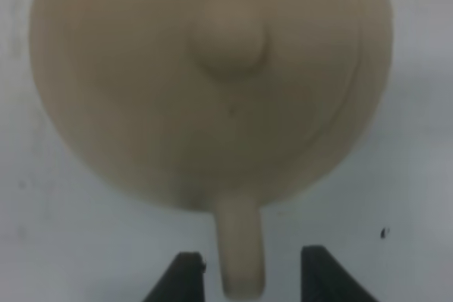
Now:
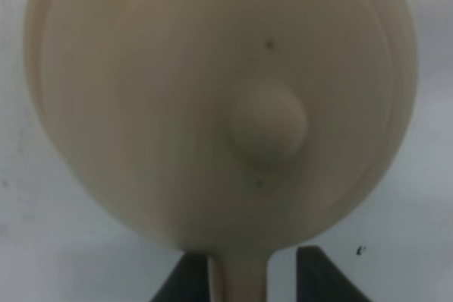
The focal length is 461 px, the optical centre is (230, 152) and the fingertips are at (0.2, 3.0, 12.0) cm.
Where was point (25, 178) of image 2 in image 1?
[40, 178]
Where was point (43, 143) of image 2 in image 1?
[54, 142]
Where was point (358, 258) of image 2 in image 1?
[382, 241]
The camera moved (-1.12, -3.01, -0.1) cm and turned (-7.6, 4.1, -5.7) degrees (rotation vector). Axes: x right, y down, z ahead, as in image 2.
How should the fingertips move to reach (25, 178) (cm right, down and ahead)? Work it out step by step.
Match in image 1: (40, 178)
Lens distortion: small
Without the rotation = (40, 178) rotated by (7.6, -4.1, 5.7) degrees = (1, 95)
Shift in y = 95 - 178 = -83 px
Pixels from centre = 95 - 152 = -57 px
Depth = (focal length * move down - pixels from centre * move ahead) / shift = (461 * (-3.01) - (-57) * (-0.1)) / (-83) = (-1387.61 - 5.7) / (-83) = -1393.31 / (-83) = 16.8 cm
Right of the camera = (x - centre x) * depth / focal length = (25 - 230) * 16.8 / 461 = -7.5 cm
Down from the camera = (y - centre y) * depth / focal length = (178 - 152) * 16.8 / 461 = 0.9 cm
Offset = (right, down, depth) - fingertips = (-7.5, 0.9, 16.8) - (0.2, 3.0, 12.0) = (-7.7, -2.1, 4.8) cm
If I closed now, would that point be between the fingertips? no
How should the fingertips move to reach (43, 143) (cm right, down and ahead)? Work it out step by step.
Match in image 1: (54, 142)
Lens distortion: small
Without the rotation = (54, 142) rotated by (7.6, -4.1, 5.7) degrees = (17, 59)
Shift in y = 59 - 143 = -84 px
Pixels from centre = 59 - 152 = -93 px
Depth = (focal length * move down - pixels from centre * move ahead) / shift = (461 * (-3.01) - (-93) * (-0.1)) / (-84) = (-1387.61 - 9.3) / (-84) = -1396.91 / (-84) = 16.6 cm
Right of the camera = (x - centre x) * depth / focal length = (43 - 230) * 16.6 / 461 = -6.7 cm
Down from the camera = (y - centre y) * depth / focal length = (143 - 152) * 16.6 / 461 = -0.3 cm
Offset = (right, down, depth) - fingertips = (-6.7, -0.3, 16.6) - (0.2, 3.0, 12.0) = (-6.9, -3.3, 4.6) cm
If I closed now, would that point be between the fingertips? no
